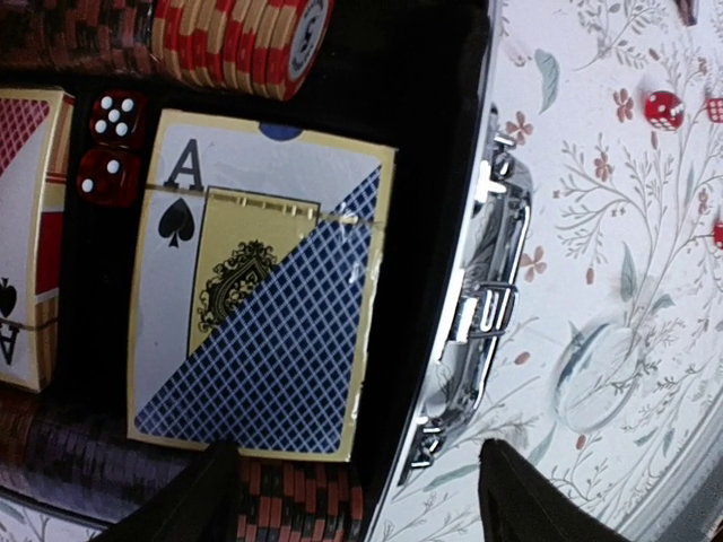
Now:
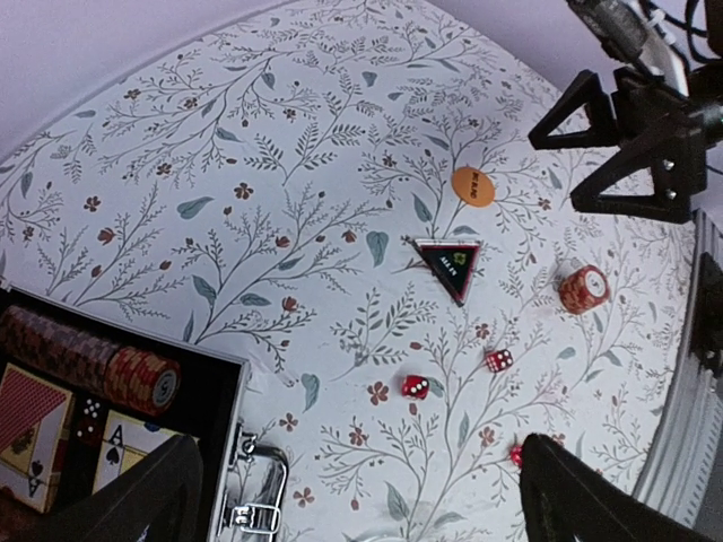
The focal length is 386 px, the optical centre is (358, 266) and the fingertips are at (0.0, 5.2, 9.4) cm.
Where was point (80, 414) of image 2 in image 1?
[87, 139]
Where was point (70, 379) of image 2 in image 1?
[59, 55]
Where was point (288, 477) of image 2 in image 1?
[529, 227]
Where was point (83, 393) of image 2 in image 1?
[90, 84]
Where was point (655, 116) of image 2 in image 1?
out of view
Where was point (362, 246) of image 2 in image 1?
out of view
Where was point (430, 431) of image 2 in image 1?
[666, 178]
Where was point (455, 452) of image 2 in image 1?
[681, 213]
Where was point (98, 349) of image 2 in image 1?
out of view
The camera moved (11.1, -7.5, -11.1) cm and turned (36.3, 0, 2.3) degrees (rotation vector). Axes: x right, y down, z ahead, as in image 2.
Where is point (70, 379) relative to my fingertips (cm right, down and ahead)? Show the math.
In image 1: (59, 55)
Lens distortion: too large to triangulate
Depth ≈ 19.6 cm
Right of the camera ≈ -18.8 cm
Down from the camera ≈ 7.4 cm
Offset = (right, down, depth) - fingertips = (-18.8, 7.4, 19.6) - (0.0, 5.2, 9.4) = (-18.8, 2.2, 10.2) cm
Between the fingers? no
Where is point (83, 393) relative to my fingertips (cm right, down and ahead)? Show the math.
In image 1: (90, 84)
Lens distortion: too large to triangulate
Depth ≈ 20.8 cm
Right of the camera ≈ -18.9 cm
Down from the camera ≈ 8.7 cm
Offset = (right, down, depth) - fingertips = (-18.9, 8.7, 20.8) - (0.0, 5.2, 9.4) = (-18.9, 3.5, 11.4) cm
Between the fingers? no
